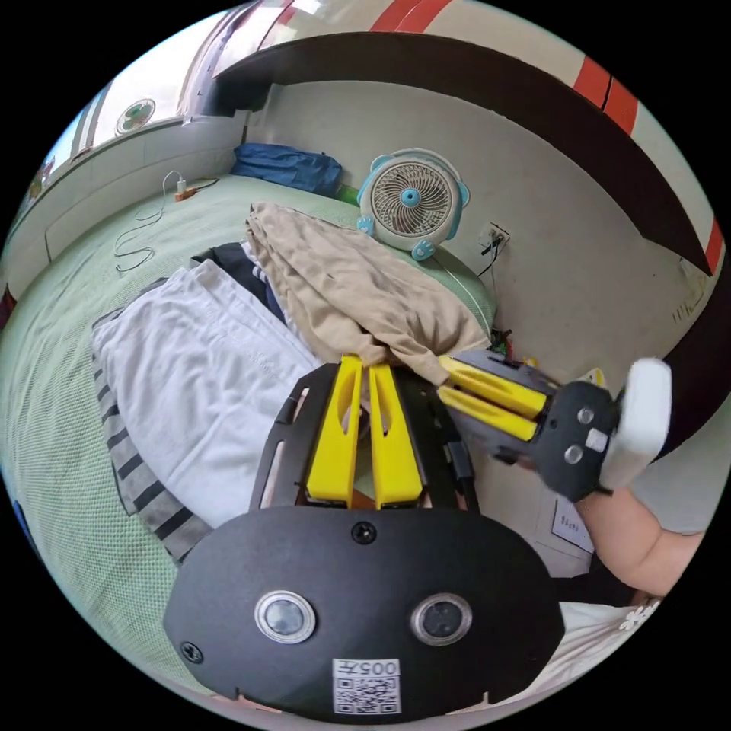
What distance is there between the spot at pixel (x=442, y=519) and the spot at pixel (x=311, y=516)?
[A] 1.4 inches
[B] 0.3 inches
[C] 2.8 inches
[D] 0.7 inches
A
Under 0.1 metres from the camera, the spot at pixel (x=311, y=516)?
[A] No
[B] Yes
B
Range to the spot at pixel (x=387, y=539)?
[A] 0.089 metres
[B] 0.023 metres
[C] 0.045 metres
C
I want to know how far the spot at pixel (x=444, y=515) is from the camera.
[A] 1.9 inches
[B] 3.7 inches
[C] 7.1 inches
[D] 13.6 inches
A
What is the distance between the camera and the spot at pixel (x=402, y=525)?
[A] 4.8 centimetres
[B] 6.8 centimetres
A
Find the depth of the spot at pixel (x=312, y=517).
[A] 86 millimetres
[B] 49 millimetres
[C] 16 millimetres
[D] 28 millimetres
B
